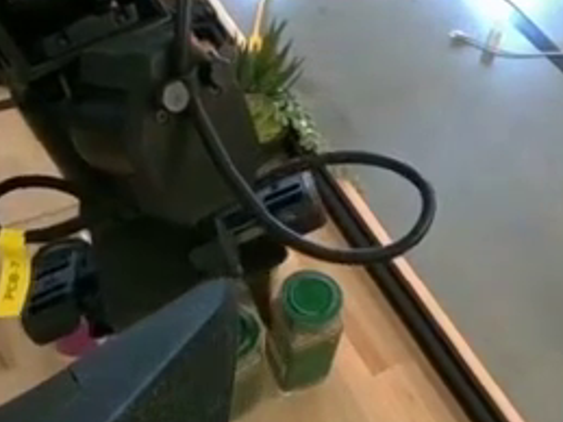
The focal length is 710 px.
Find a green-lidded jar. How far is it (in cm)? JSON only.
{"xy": [307, 325], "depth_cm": 47.6}
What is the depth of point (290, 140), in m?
0.75
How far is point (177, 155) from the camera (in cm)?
29.5
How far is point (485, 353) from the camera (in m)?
1.57
